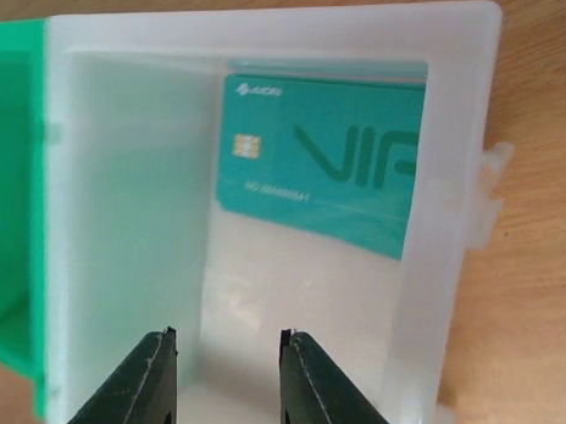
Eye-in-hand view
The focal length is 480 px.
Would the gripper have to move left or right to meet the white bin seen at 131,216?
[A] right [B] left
B

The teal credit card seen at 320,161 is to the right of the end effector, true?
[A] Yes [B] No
A

